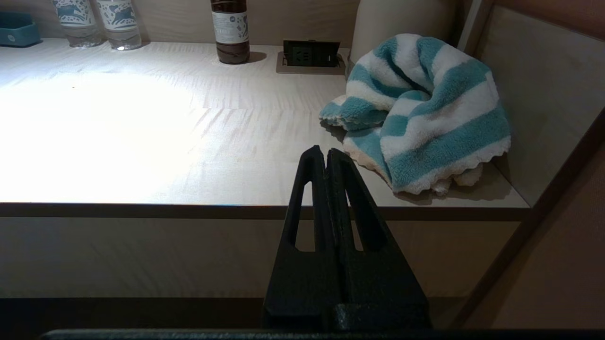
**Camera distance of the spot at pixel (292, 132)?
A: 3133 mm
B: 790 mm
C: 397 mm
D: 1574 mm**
C

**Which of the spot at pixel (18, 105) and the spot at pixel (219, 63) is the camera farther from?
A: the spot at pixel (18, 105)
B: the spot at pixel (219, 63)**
B

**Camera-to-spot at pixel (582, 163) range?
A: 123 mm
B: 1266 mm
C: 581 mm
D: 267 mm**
D

